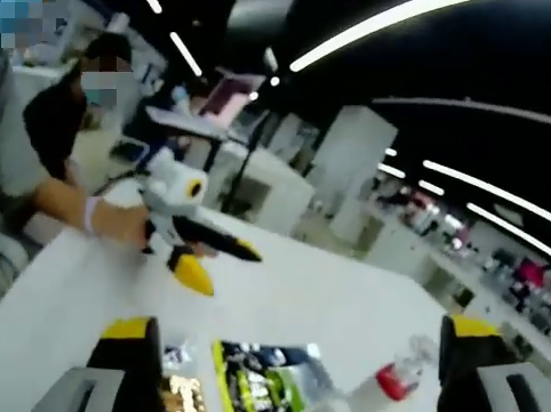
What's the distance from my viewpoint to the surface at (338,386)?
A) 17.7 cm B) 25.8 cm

B) 25.8 cm

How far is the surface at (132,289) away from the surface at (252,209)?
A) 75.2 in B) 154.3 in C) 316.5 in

A) 75.2 in

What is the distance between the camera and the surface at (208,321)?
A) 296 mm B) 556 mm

A) 296 mm

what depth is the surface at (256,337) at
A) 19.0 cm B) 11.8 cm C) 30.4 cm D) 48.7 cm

C) 30.4 cm

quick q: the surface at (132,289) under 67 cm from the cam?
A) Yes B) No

A) Yes

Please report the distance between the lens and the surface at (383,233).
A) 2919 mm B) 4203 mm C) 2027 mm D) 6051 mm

A) 2919 mm

